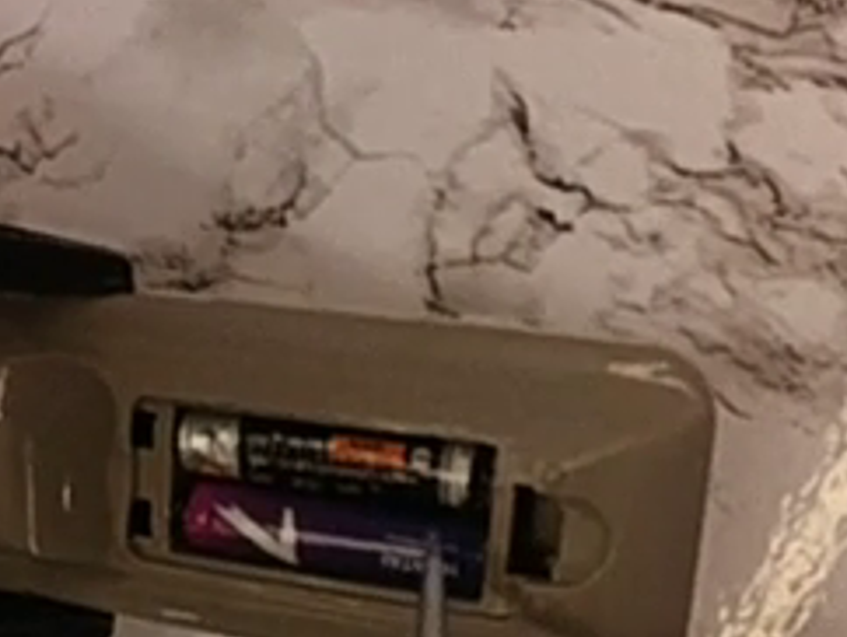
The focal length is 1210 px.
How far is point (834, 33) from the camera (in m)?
0.201
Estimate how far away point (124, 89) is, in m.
0.233
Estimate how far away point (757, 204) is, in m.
0.197
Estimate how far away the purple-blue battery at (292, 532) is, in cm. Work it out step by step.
True span ≈ 4.3 cm
Opposite edges: (181, 515), (485, 562)
Apparent span = √((485 - 181)² + (562 - 515)²) = 308 px
Distance from the camera = focal length · true span / apparent span = 1210 · 4.3 / 308 = 16.9 cm
